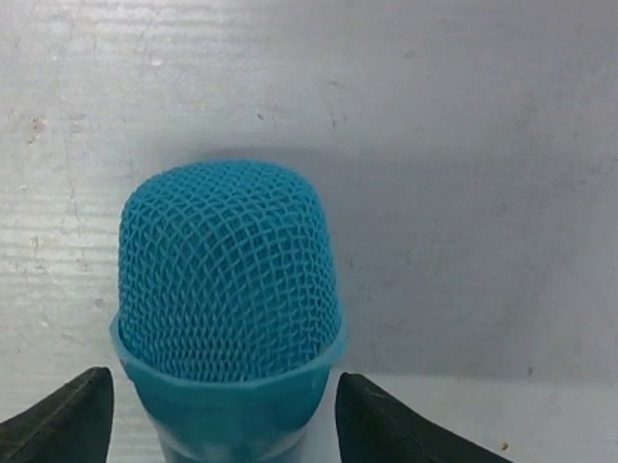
Query: What distance lies between the blue microphone near (226, 291) and the tips of the gripper? I need it in mm.
Result: ~50 mm
